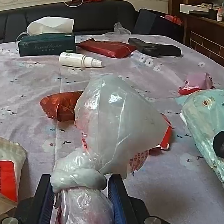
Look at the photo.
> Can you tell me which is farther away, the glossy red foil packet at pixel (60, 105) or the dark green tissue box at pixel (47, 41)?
dark green tissue box
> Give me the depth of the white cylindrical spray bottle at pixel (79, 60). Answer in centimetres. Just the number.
45.0
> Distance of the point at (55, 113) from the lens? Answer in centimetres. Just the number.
25.3
